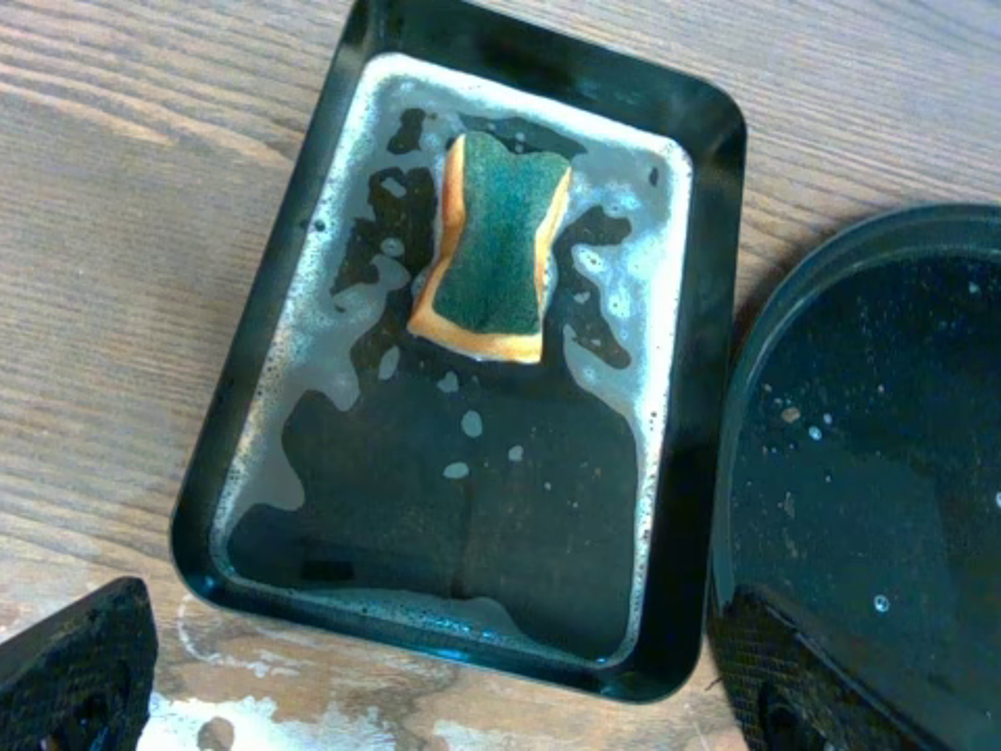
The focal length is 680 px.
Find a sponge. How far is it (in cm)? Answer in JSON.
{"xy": [478, 313], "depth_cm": 27.0}
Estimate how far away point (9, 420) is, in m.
0.254
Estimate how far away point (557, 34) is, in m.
0.306
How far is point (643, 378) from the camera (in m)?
0.301
